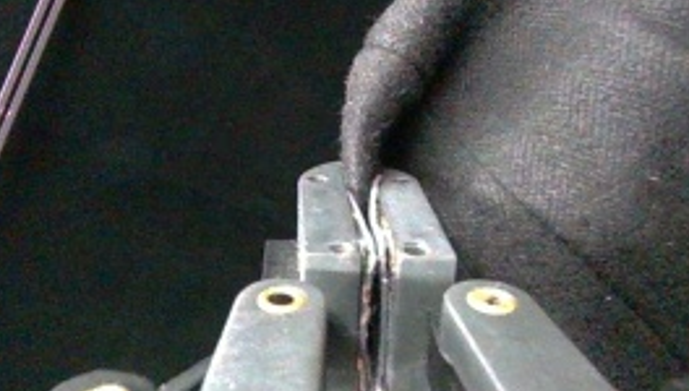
**Please report the distance between the lens and the surface at (202,175). Use millimetres. Leave out the unit.**
1197

**Say the depth of the surface at (108,298). Use millimetres. Leave out the unit.**
1190

**Given the surface at (421,303) and the surface at (304,142), return the one farther from the camera.**
surface at (304,142)

